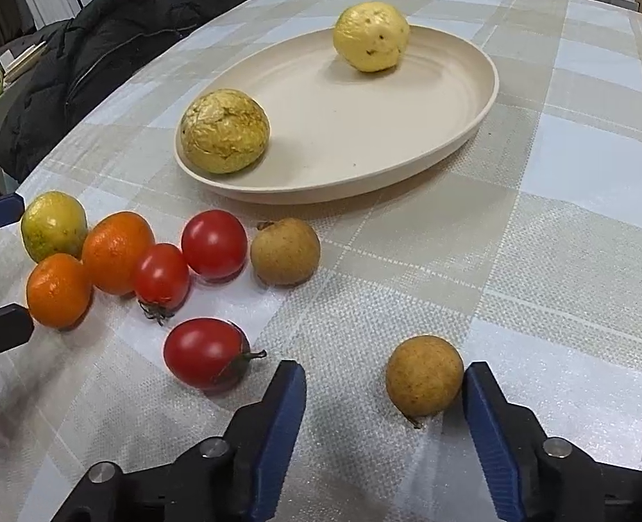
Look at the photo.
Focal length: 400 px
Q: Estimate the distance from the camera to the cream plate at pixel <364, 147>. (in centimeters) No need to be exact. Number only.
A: 22
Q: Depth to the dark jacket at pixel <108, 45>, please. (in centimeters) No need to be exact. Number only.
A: 67
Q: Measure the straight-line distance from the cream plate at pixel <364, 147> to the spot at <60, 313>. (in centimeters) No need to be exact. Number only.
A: 19
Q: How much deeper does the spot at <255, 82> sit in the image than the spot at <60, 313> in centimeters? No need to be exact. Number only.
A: 11
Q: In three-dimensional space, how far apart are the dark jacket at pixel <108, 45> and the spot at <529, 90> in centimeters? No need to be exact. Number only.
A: 83
